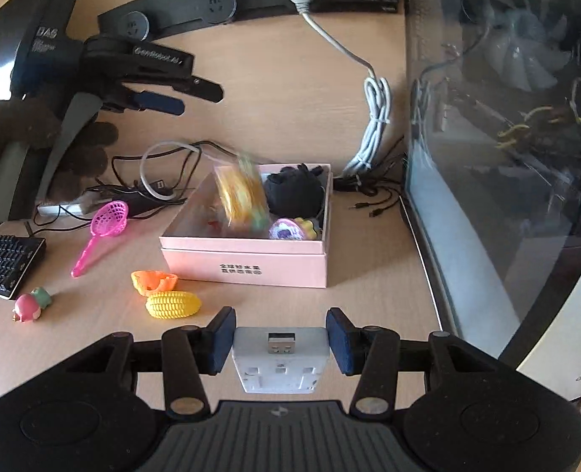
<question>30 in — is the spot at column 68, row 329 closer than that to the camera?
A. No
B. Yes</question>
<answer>B</answer>
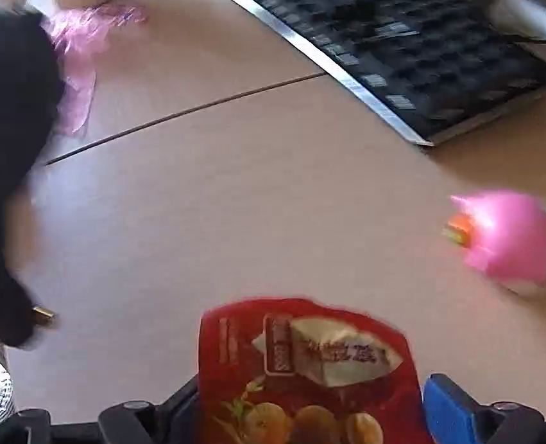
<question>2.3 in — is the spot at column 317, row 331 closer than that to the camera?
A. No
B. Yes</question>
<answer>A</answer>
